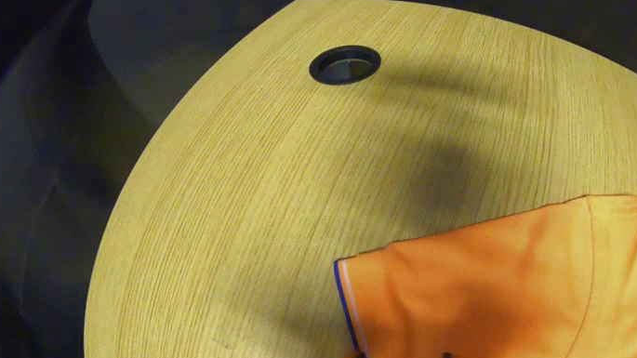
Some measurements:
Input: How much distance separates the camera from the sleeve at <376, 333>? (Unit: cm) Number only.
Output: 13.2
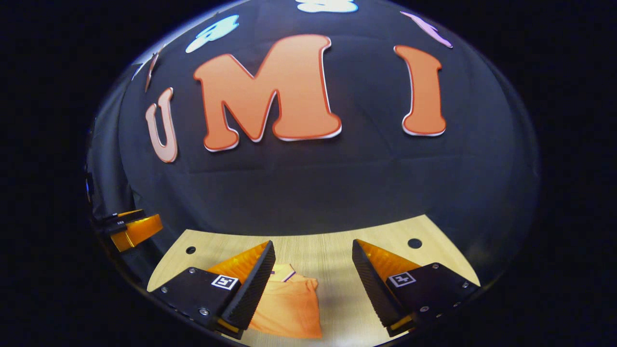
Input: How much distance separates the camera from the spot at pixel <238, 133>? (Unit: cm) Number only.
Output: 31.5
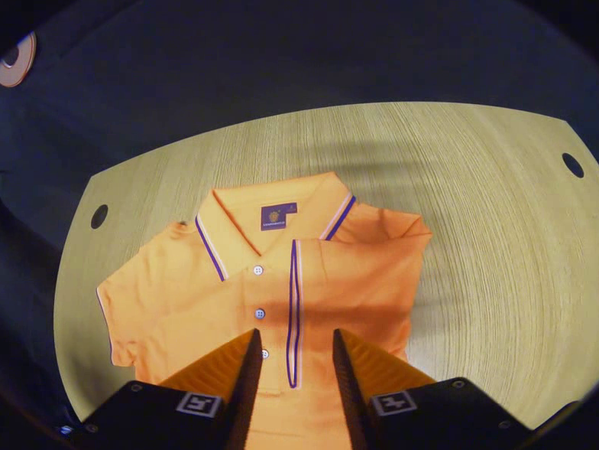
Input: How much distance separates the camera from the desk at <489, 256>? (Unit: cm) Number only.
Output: 18.9
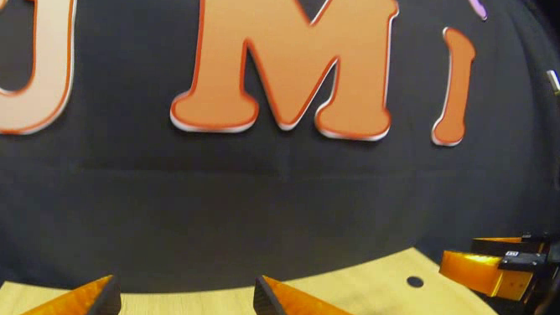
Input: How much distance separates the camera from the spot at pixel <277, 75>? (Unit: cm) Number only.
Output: 36.9
